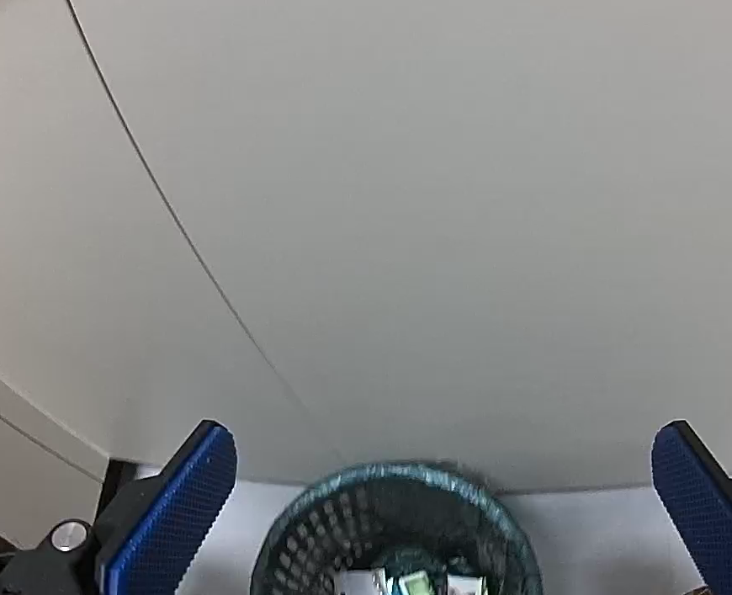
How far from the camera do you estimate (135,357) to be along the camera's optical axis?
410 millimetres

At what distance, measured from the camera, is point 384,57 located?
173 mm

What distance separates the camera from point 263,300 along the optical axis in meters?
0.31

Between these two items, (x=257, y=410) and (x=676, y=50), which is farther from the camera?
(x=257, y=410)

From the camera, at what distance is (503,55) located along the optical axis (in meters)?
0.16

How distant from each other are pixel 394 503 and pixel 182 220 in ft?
1.34

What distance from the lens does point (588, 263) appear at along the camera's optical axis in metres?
0.24

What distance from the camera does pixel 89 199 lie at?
0.26 meters

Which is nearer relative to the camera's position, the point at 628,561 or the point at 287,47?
the point at 287,47

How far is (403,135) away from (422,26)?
4.9 cm

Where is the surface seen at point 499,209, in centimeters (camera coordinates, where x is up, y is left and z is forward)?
(3.9, -5.9, 22.5)

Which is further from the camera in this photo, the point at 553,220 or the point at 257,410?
the point at 257,410

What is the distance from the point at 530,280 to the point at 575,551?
0.54 metres

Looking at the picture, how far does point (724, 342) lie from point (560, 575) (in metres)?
0.47

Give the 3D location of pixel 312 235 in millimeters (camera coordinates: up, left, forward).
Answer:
(31, 27, 257)

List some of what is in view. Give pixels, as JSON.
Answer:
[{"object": "dark mesh waste basket", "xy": [302, 554]}]

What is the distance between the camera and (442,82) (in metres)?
0.18

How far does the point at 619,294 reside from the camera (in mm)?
261
